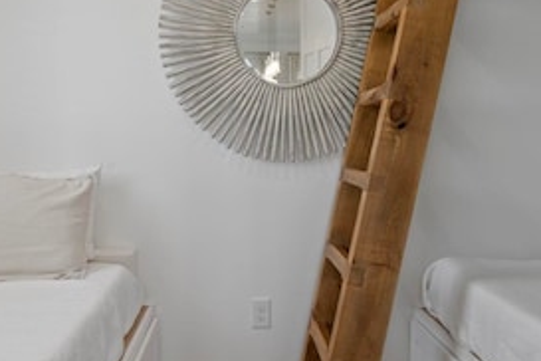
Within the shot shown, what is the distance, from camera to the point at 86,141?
2468 millimetres

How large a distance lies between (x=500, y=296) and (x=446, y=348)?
0.36 m

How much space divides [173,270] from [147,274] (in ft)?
0.32

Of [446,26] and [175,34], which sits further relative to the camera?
[175,34]

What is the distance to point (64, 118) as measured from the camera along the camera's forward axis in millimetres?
2459

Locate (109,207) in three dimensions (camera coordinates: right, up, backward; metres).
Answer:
(-0.60, -0.10, -2.49)

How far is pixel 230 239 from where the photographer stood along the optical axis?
253cm

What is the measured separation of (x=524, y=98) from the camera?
99.9 inches

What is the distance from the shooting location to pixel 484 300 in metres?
1.97

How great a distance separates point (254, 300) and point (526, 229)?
3.41 feet

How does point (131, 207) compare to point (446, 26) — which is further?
point (131, 207)

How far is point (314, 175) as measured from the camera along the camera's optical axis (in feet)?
8.25

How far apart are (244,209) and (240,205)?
0.02m

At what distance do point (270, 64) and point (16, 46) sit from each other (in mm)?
950

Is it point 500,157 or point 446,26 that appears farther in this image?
point 500,157

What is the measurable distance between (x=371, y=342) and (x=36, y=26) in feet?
5.31

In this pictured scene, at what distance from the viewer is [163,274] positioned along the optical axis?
2529 mm

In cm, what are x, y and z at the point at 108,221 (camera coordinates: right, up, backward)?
(-61, -15, -250)

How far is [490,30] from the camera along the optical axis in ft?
8.20

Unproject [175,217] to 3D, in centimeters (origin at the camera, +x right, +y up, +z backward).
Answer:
(-36, -13, -251)

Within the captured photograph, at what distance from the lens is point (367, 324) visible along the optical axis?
1968 millimetres
